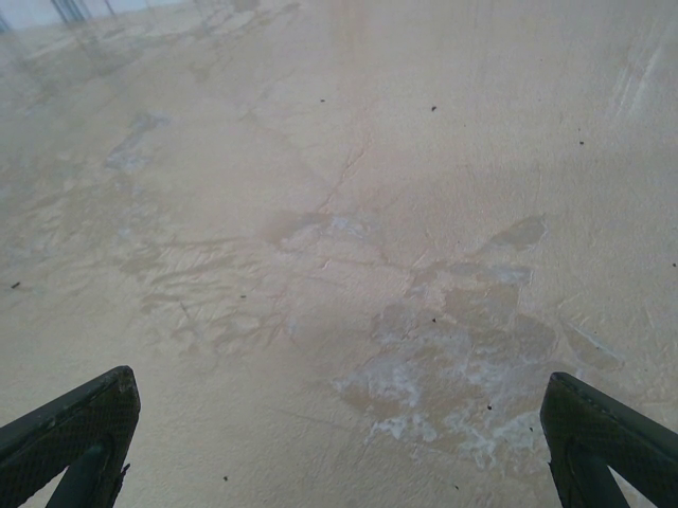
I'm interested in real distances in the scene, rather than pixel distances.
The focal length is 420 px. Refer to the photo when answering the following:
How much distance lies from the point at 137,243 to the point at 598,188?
226mm

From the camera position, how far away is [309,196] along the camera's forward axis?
0.709ft

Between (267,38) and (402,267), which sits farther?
(267,38)

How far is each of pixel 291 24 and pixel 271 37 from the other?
0.86 inches

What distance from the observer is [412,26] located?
12.04 inches

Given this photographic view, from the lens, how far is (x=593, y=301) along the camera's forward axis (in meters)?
0.159

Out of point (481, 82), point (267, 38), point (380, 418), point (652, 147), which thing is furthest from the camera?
point (267, 38)

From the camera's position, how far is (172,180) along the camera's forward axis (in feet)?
0.792

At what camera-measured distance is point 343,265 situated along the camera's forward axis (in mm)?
187

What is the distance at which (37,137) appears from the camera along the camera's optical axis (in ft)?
0.960

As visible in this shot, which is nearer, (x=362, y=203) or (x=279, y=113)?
(x=362, y=203)

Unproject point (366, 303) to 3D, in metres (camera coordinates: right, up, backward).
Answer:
(0.012, -0.022, -0.174)

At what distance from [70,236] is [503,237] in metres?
0.223

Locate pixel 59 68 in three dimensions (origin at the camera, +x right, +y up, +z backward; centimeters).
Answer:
(-23.7, 15.7, -35.4)

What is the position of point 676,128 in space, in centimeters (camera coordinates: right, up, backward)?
(16.9, 6.1, -20.6)

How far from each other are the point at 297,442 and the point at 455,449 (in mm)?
53

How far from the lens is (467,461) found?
5.26 inches

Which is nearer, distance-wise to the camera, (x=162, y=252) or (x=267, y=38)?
(x=162, y=252)

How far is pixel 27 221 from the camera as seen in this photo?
0.782 feet

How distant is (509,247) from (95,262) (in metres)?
0.199

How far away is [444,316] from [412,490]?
6.3 centimetres

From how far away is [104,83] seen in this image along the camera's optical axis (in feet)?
1.069

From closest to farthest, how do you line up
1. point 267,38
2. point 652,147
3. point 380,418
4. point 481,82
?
1. point 380,418
2. point 652,147
3. point 481,82
4. point 267,38
